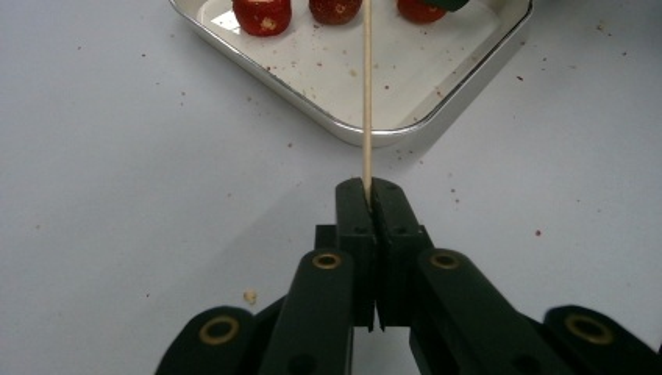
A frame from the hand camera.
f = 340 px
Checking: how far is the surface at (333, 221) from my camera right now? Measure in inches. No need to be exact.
about 5 in

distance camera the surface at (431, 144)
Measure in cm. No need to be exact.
about 15 cm

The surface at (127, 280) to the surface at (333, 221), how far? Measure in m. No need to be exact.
about 0.08 m

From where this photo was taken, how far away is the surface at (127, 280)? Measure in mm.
about 117 mm

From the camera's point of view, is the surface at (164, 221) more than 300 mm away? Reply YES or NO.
NO

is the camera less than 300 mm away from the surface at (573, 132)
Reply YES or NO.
YES

